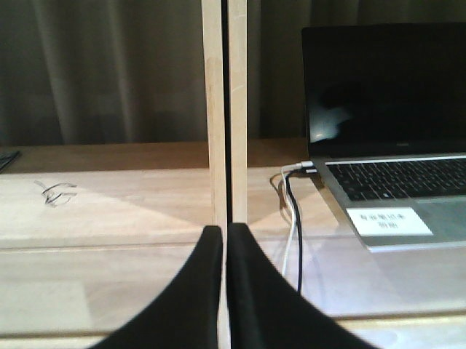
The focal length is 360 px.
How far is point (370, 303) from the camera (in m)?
0.490
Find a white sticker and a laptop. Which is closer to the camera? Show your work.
White sticker: at (386, 221), depth ≈ 42.2 cm
Laptop: at (386, 83), depth ≈ 59.4 cm
Depths: 42.2 < 59.4
Closer: white sticker
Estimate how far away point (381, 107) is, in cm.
59.3
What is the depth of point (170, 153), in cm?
65.8
